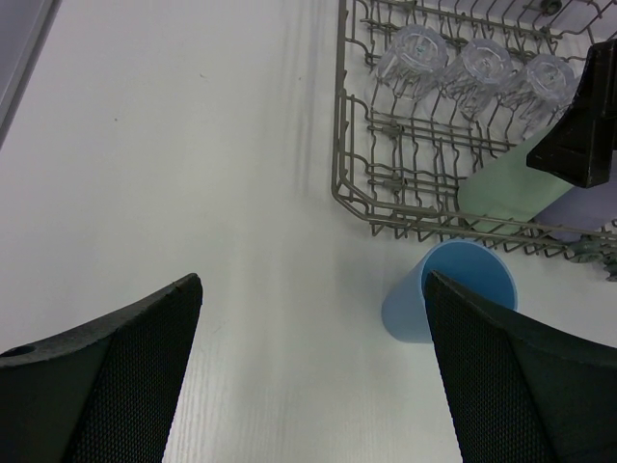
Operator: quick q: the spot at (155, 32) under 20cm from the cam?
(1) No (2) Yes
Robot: (1)
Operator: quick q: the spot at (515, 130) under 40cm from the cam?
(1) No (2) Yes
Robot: (1)
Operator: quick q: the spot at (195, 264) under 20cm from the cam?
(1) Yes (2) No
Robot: (2)
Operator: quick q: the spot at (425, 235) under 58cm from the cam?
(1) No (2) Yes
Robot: (2)
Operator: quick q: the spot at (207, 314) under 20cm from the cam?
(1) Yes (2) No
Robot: (2)
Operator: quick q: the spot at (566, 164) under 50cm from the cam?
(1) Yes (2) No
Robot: (1)
